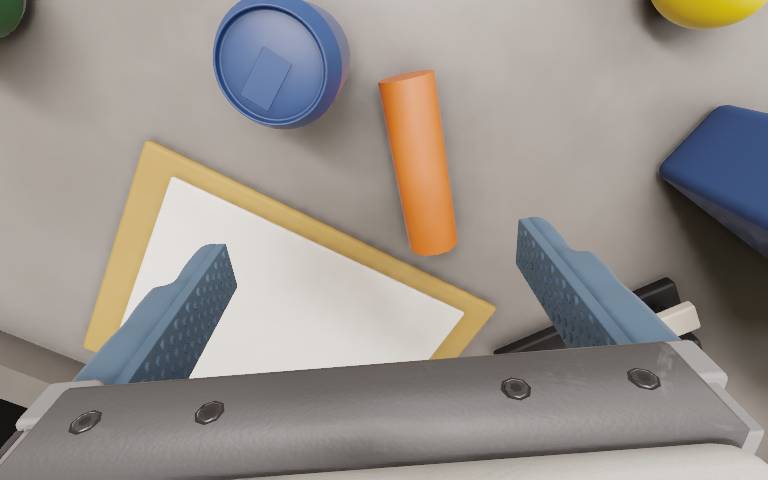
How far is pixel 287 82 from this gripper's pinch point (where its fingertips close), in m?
0.089

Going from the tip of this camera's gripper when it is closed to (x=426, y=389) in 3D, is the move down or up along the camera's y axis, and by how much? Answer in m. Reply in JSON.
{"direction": "down", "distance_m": 0.020}

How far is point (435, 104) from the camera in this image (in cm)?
26.1

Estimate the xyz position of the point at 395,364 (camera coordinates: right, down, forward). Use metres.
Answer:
(0.002, 0.022, 0.076)

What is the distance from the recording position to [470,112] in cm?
29.0

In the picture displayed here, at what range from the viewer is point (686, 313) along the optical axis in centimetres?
28.8

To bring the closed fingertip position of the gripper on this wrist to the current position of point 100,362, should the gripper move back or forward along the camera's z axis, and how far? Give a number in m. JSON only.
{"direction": "back", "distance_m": 0.062}

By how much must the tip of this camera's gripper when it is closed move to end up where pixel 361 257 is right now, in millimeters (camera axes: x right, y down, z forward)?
(-14, 9, 167)

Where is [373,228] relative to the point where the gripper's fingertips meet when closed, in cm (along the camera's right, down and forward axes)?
(-0.4, -1.4, 16.5)

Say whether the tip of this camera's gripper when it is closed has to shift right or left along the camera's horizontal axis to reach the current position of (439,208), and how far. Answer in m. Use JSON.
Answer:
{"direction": "right", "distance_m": 0.042}

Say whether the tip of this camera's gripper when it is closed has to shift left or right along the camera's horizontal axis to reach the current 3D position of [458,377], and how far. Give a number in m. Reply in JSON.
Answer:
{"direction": "right", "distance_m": 0.017}

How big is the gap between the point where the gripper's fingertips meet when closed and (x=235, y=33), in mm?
112

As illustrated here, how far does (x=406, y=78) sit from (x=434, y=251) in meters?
0.117

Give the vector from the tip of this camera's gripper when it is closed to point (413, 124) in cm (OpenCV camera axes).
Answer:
(2.2, -7.6, 9.4)

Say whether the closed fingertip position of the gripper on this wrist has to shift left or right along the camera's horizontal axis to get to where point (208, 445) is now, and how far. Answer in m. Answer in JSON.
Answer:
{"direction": "left", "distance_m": 0.023}

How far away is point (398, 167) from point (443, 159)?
0.099 feet

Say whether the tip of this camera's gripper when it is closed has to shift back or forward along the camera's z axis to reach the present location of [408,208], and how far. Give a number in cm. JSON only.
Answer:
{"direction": "forward", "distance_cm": 12.7}

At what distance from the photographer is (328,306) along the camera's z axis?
347 mm

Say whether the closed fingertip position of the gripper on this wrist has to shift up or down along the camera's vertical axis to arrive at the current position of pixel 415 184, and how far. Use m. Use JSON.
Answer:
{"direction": "up", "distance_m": 0.042}
